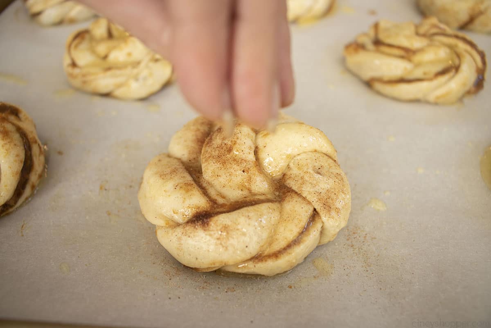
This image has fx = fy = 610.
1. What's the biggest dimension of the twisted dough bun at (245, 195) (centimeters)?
Looks like 8.8 cm.
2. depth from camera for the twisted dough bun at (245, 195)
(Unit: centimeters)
Around 25.3 cm.
